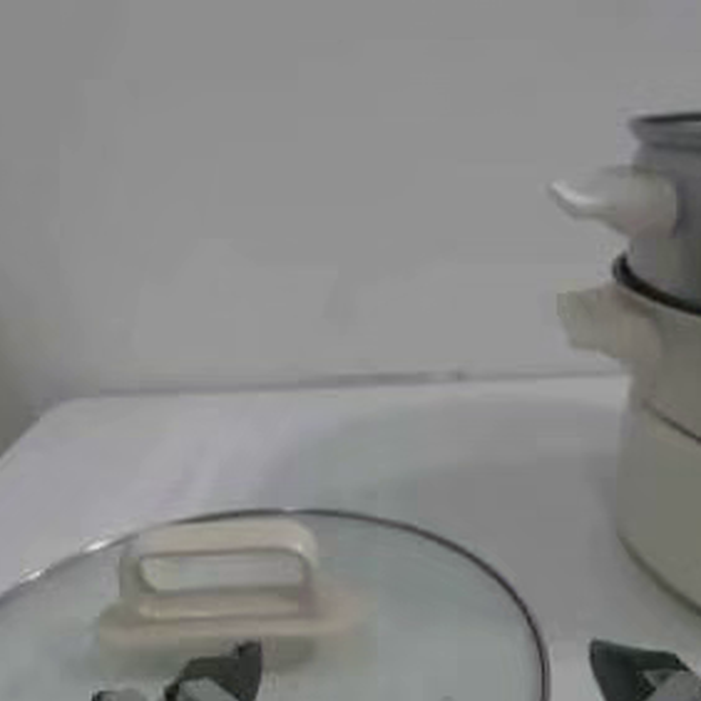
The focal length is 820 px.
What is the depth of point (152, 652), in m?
0.39
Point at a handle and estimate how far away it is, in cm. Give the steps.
Location: (622, 195)
Edge pixels: (558, 202), (677, 202)
Size in pixels = 677 - 558 = 119 px
Actual size ≈ 5.1 cm
Depth = focal length · actual size / size in pixels = 820 · 5.1 / 119 = 35.1 cm
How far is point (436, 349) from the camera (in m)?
0.72
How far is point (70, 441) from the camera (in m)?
0.64
